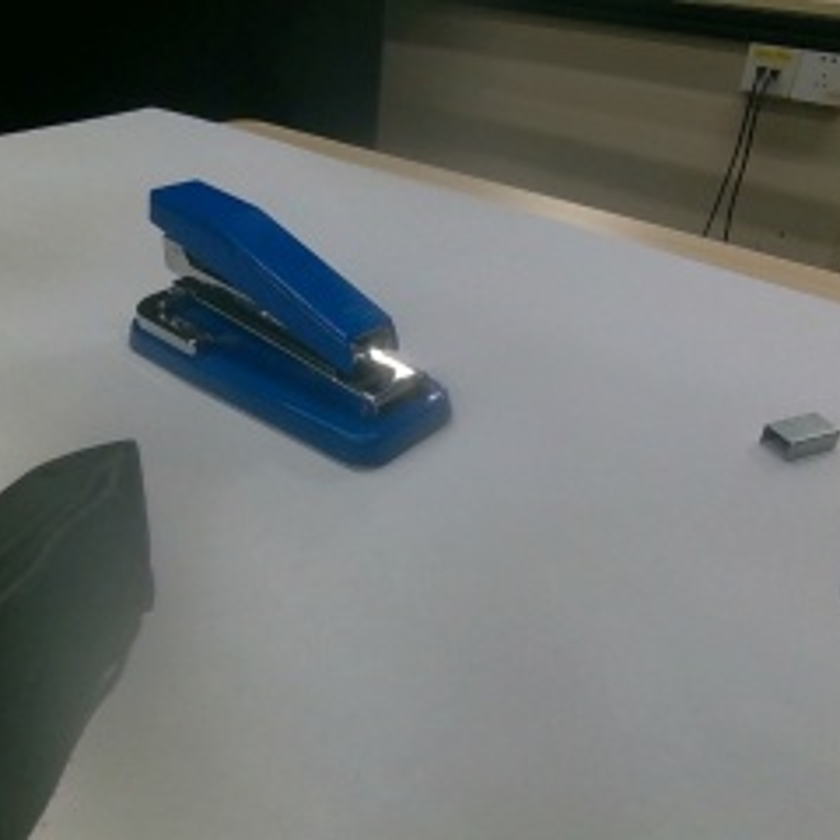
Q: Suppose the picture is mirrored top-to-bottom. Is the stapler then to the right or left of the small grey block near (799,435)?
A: Left.
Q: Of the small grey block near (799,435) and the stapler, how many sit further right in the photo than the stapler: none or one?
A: One.
